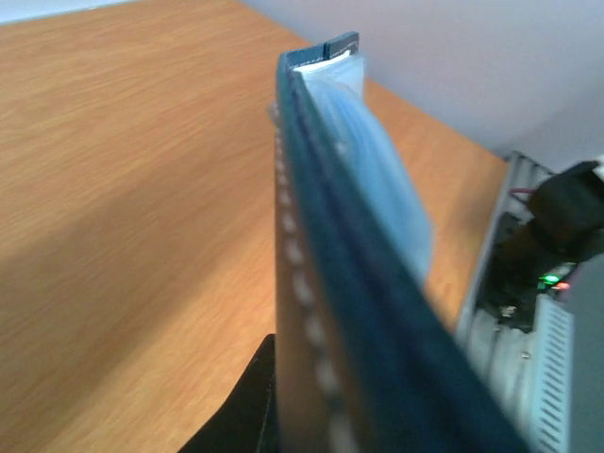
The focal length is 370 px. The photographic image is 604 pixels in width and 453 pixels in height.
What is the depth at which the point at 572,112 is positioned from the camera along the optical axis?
61.0 centimetres

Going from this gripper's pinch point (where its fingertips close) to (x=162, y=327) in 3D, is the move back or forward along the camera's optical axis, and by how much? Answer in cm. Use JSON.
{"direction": "forward", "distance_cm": 21.5}

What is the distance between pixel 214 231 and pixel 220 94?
25.3cm

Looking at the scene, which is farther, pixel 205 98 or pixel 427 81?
pixel 427 81

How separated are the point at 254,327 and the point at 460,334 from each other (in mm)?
221

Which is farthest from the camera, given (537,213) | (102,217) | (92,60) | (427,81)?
(427,81)

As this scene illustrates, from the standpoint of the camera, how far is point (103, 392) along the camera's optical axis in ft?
0.883

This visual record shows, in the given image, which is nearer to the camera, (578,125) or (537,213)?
(537,213)

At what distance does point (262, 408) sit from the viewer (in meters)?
0.062

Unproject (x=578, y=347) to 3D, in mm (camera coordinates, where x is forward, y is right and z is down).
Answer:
(423, 323, 143)

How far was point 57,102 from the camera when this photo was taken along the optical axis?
43.9 centimetres

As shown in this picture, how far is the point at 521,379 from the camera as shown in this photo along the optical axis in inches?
14.75

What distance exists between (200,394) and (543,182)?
0.402 meters

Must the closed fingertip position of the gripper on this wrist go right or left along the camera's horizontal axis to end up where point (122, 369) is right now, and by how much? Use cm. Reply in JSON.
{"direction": "left", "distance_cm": 13.7}

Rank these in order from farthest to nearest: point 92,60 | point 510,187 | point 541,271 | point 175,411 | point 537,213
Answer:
point 510,187 → point 92,60 → point 541,271 → point 537,213 → point 175,411

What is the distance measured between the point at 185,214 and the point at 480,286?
13.86 inches

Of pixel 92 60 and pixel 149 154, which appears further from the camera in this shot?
pixel 92 60

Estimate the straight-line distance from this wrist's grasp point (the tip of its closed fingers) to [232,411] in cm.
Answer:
3.8

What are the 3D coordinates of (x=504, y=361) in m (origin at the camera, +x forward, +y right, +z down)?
(0.384, 0.216, 0.145)

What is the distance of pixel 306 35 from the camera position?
0.760m

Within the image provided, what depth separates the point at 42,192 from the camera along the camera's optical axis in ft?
1.173

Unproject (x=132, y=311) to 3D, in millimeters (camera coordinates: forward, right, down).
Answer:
(311, -141, 75)

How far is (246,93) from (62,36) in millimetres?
271

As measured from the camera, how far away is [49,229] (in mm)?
336

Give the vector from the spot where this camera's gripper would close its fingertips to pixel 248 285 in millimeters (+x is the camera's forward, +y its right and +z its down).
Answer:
(263, -49, 26)

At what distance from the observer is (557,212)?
382 mm

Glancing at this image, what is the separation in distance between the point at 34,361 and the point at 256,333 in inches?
6.60
